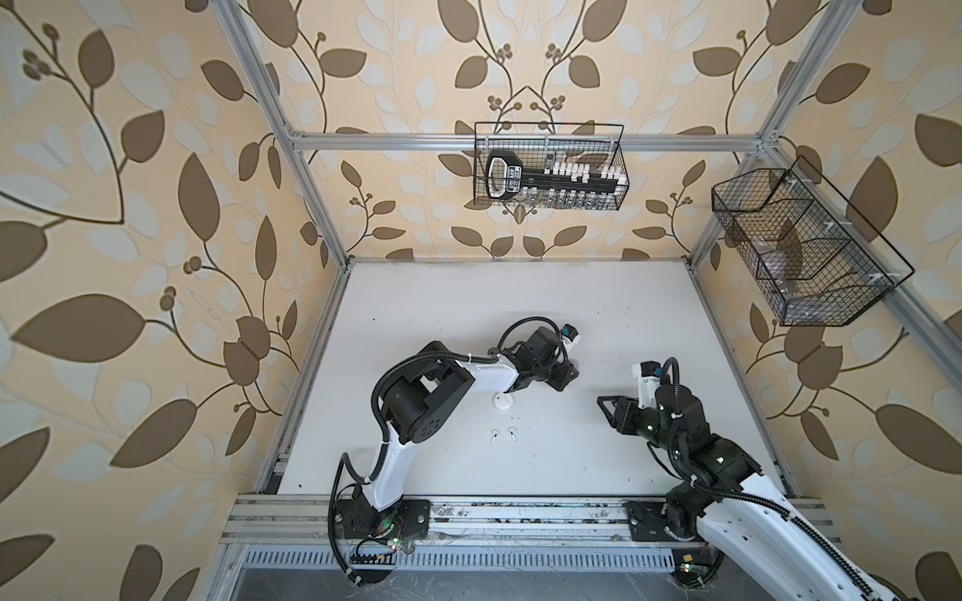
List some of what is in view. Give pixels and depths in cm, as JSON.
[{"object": "black tool rack with handle", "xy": [506, 176], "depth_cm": 84.7}]
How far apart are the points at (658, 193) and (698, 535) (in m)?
0.841
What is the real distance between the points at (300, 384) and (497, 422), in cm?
54.9
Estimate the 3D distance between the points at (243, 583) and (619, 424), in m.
0.771
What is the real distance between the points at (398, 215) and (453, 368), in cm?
70.3
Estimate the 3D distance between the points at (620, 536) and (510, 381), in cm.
38.9
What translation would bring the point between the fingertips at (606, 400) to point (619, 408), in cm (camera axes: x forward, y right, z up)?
-8.7, -0.2, 0.8
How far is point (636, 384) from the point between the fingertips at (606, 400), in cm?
10.3
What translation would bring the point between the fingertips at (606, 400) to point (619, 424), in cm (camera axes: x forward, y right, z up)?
-10.6, -0.7, -1.6
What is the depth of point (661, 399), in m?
0.611
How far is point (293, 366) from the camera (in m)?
1.007
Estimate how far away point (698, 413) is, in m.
0.588
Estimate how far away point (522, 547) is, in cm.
72.4
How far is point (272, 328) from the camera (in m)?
0.912
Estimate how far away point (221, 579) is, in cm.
69.5
